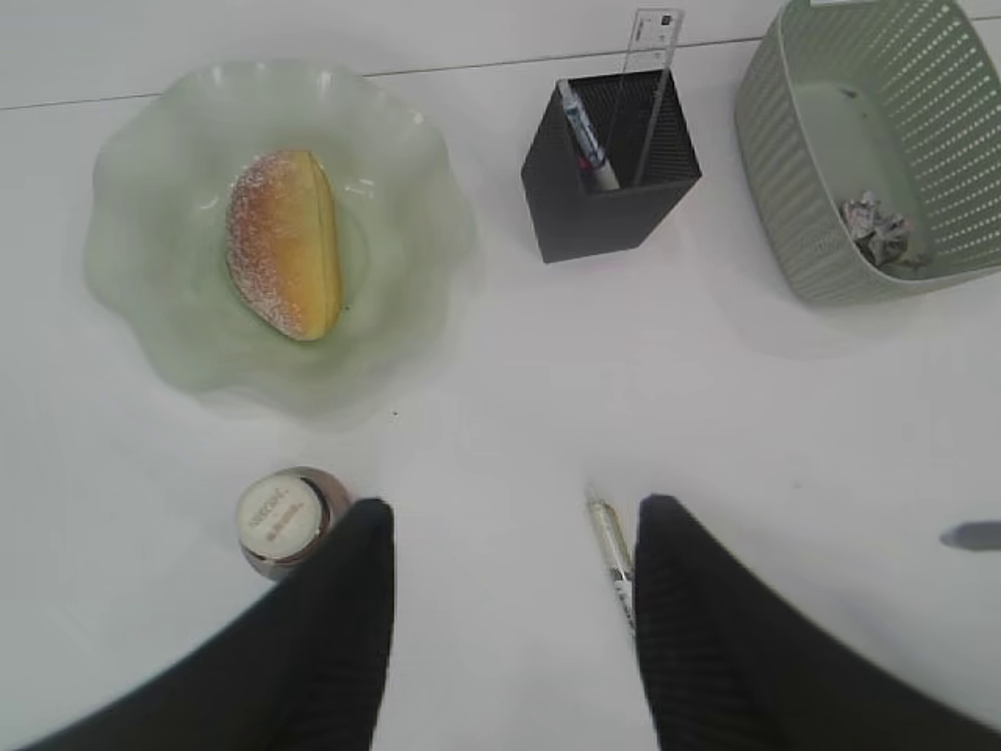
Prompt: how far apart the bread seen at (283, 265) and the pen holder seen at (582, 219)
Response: about 6.9 in

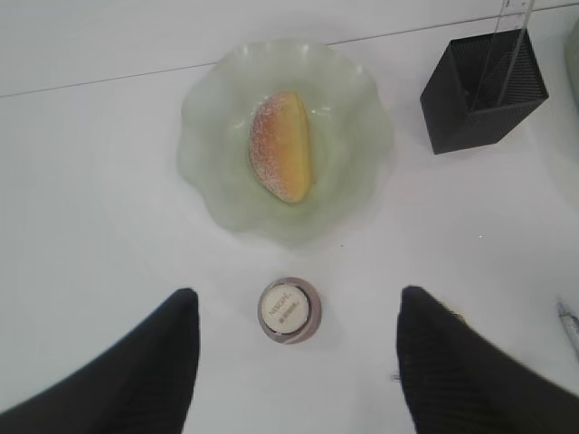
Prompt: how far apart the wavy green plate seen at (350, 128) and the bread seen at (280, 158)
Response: about 3.9 in

